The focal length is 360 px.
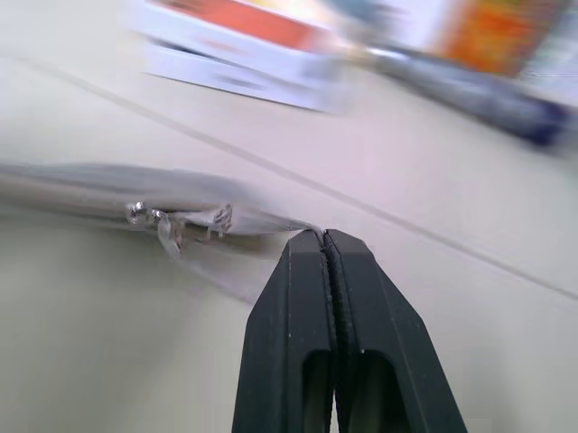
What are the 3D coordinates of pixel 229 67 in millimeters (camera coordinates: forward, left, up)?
(329, 51, 138)

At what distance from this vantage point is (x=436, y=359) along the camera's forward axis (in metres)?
0.059

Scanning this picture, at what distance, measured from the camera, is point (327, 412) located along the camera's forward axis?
0.063 metres

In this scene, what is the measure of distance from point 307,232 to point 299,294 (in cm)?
3.1

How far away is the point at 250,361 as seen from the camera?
58 millimetres

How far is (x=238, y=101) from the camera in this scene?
346 mm

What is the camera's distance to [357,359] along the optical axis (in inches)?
2.29

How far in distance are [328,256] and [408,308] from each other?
0.85 inches

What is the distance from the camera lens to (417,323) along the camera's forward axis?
64 mm

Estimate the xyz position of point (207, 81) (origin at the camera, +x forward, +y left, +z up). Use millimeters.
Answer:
(329, 72, 125)

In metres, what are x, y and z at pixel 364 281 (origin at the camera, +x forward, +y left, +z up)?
(0.069, -0.015, -0.013)

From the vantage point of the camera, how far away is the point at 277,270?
76mm

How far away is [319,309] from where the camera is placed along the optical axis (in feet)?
0.206

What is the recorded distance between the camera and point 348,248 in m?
0.080
